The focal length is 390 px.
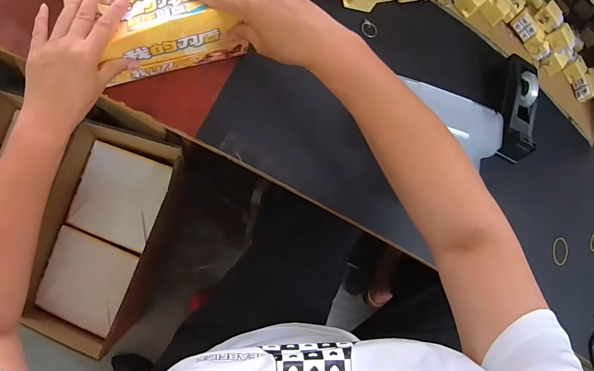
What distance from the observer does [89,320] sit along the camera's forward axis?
2.345ft

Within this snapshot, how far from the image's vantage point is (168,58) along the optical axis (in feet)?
1.42

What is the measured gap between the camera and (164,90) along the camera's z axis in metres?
0.47

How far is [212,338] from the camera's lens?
540 millimetres

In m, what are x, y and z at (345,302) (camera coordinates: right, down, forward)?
(0.168, 0.366, 1.205)

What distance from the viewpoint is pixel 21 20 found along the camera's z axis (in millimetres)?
422

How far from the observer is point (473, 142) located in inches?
19.41

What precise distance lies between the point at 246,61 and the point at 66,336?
23.53 inches

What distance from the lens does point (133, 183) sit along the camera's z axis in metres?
0.80

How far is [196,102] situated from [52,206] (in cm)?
48.6

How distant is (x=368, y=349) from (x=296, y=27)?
0.899 feet

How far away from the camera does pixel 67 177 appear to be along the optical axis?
0.73 meters

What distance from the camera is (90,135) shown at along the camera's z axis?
772 mm

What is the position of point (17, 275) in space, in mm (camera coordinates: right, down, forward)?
(-241, 83, 273)

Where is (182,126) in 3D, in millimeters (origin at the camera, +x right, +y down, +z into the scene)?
(-139, -74, 462)
